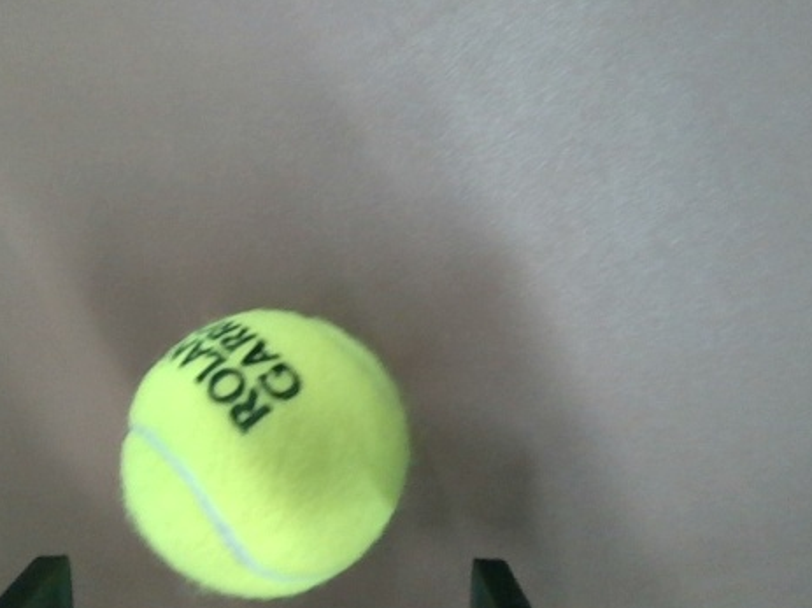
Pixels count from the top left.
Q1. from the fingertips, is the ball at (265, 452) under 9 cm away
A1. Yes

